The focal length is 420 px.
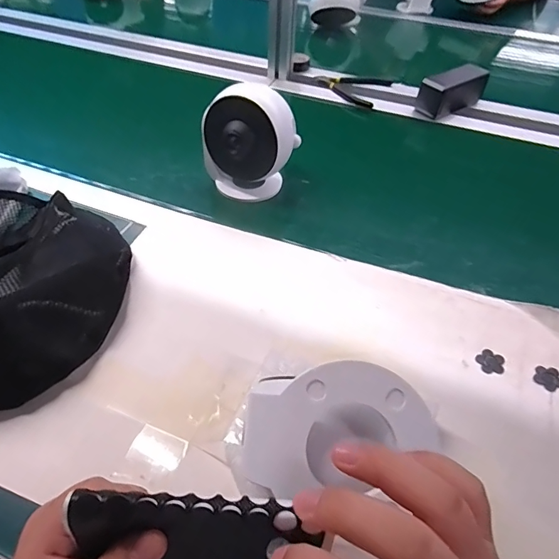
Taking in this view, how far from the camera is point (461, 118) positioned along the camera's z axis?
0.785 metres

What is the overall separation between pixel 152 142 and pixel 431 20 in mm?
819

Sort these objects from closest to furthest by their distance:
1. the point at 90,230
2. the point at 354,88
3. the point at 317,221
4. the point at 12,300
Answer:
the point at 12,300 < the point at 90,230 < the point at 317,221 < the point at 354,88

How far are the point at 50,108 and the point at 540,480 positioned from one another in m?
1.057

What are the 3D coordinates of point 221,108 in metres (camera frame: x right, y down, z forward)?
(-0.071, -0.208, 0.522)

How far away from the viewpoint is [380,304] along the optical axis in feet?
1.506

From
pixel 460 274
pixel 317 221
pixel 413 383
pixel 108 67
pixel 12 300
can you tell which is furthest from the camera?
pixel 108 67

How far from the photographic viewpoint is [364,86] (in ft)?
2.745

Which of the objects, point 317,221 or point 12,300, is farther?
point 317,221

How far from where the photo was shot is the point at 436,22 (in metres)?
1.177

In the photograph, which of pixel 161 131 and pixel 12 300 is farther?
pixel 161 131

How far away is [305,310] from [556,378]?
0.248 metres

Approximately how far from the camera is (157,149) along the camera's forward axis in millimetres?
964

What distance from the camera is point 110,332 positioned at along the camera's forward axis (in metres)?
0.411

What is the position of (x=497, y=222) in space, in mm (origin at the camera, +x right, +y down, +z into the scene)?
(288, -74, 573)

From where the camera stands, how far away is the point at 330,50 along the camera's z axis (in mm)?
1088

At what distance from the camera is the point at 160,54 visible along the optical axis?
0.923 meters

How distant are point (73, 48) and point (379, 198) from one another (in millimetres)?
752

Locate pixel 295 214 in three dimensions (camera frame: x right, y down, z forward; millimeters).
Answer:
(21, -86, 569)

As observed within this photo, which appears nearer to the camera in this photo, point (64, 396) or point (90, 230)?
point (64, 396)

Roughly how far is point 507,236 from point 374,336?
9.90 inches

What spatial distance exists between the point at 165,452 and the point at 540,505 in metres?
0.298

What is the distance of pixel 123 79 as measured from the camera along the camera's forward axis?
929 mm
